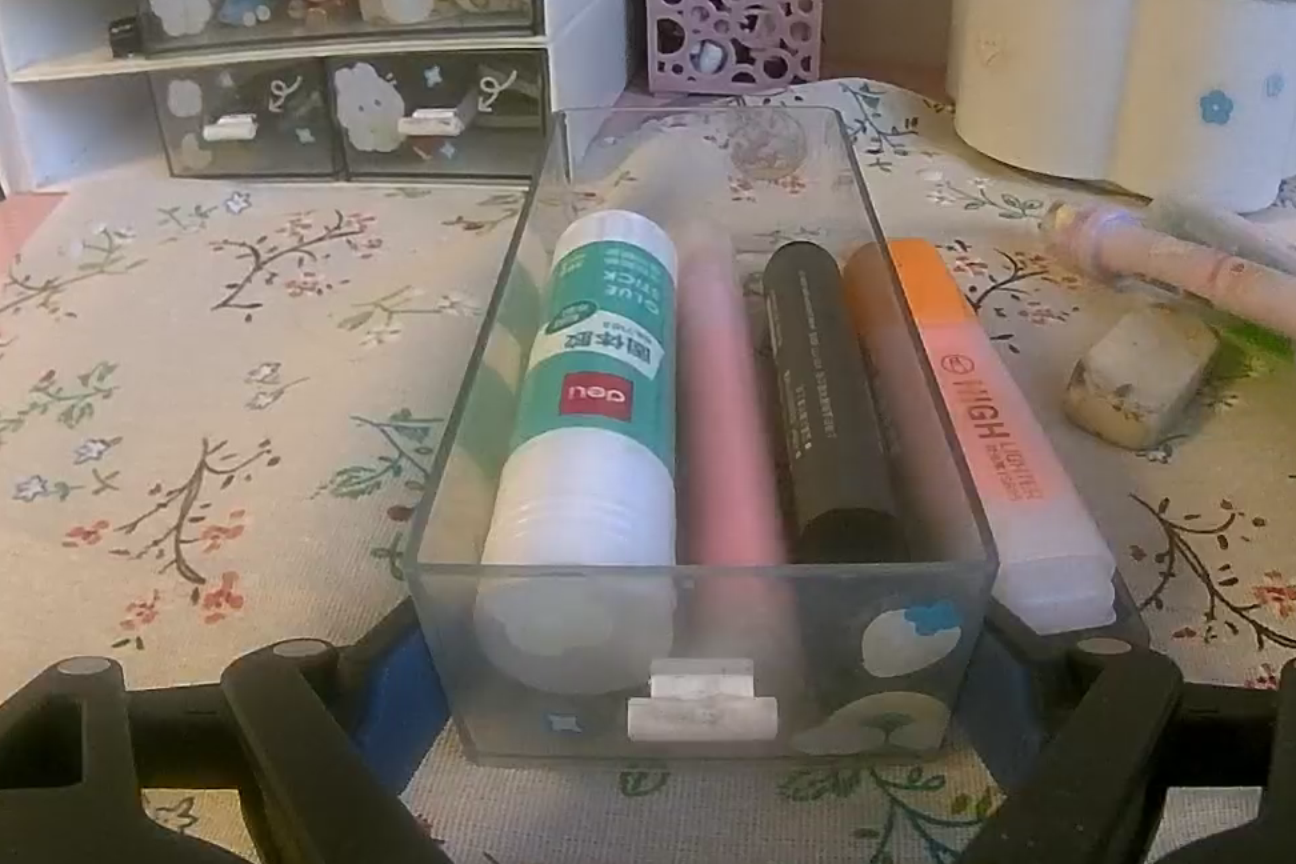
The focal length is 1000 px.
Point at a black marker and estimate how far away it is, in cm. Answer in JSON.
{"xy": [826, 407], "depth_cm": 17.7}
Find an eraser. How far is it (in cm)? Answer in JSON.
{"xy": [1139, 374], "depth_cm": 20.7}
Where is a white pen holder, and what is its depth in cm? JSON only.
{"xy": [1139, 60], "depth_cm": 27.5}
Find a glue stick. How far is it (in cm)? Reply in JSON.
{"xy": [599, 394], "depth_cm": 16.4}
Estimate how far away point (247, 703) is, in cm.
8.1
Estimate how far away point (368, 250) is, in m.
0.267
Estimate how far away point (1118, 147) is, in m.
0.295
